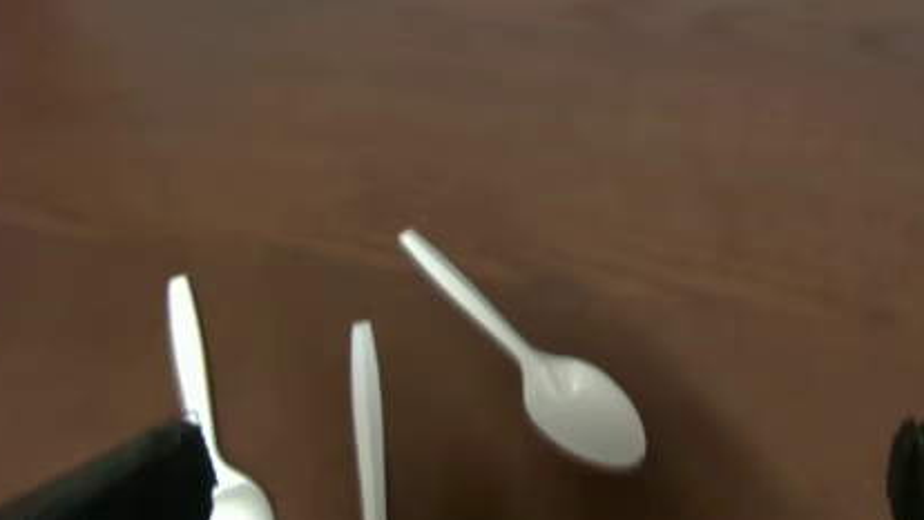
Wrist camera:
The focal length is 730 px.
- teleop check: sideways distance from claw to the spoon seen at column 585, row 416?
- Right 1.8 cm.
- Forward distance along the gripper's pointing direction, fingertips to the spoon seen at column 585, row 416?
A: 28.6 cm
B: 16.1 cm
- B
